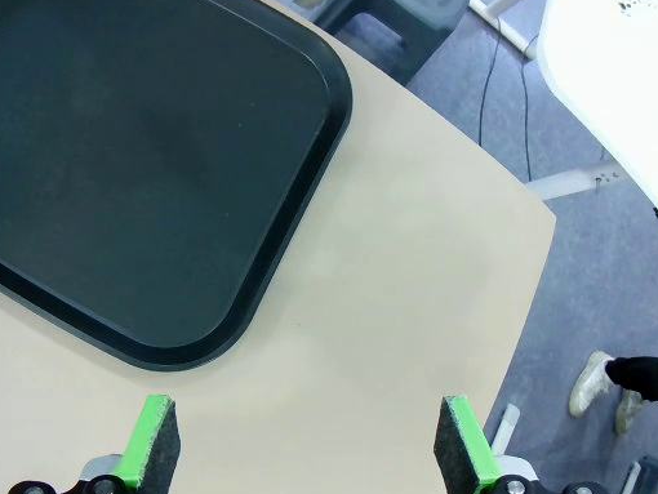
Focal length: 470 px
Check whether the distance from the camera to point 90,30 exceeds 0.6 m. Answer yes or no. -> No.
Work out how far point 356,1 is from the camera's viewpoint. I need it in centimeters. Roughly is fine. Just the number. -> 97
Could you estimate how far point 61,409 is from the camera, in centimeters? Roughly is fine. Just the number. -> 25
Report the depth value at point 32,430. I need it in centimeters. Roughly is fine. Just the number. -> 24
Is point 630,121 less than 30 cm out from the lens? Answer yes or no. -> No.
